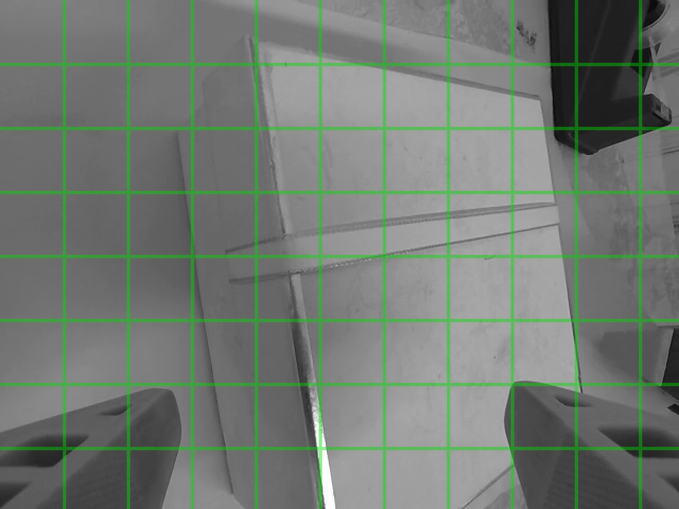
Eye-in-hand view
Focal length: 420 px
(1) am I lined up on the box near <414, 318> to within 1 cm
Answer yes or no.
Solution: No
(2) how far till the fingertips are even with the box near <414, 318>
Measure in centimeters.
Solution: Approximately 3.7 cm
